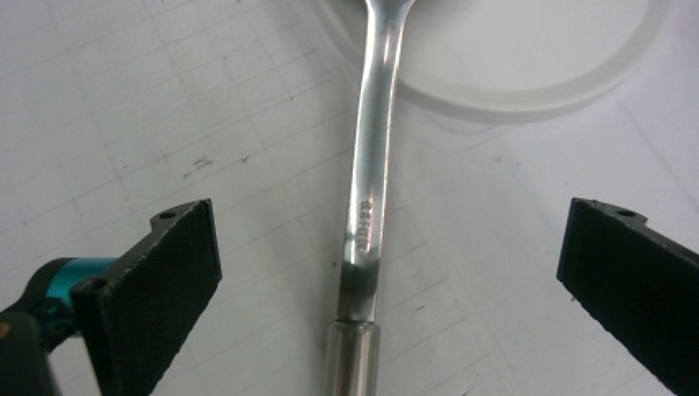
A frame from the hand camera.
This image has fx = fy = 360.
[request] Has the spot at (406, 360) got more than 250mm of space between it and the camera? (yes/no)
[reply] no
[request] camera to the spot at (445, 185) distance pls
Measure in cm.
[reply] approximately 17.9cm
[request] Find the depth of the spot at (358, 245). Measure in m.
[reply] approximately 0.169m
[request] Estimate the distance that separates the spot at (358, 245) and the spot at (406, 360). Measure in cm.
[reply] approximately 5.7cm
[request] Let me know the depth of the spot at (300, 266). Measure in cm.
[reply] approximately 17.0cm
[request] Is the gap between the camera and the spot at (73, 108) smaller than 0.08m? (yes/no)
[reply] no
